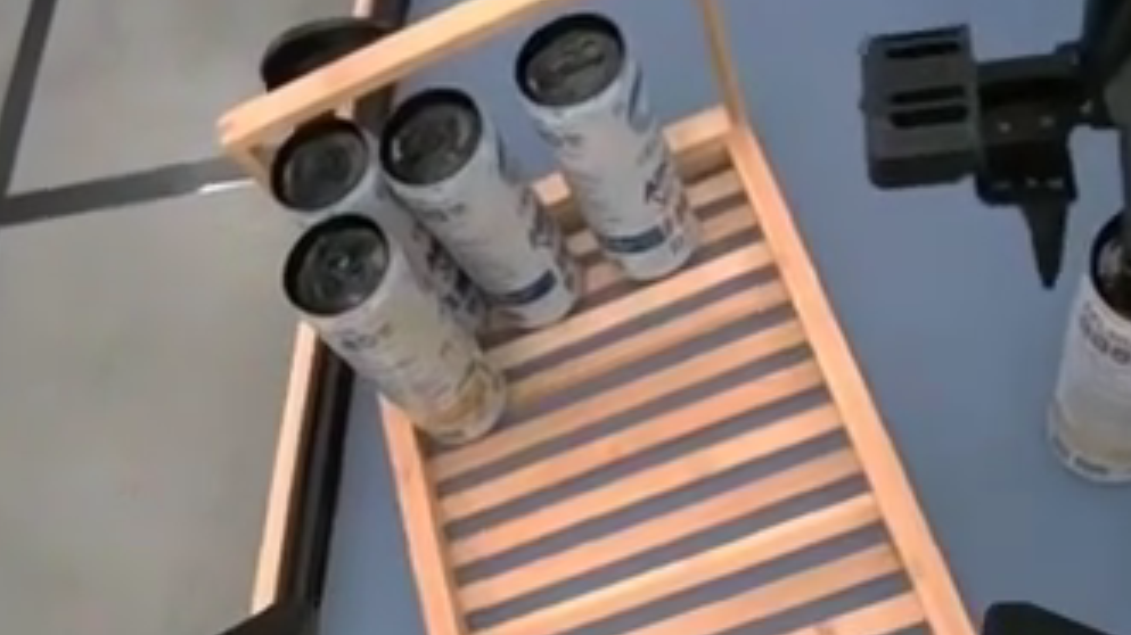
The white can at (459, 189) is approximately 5 cm in width.
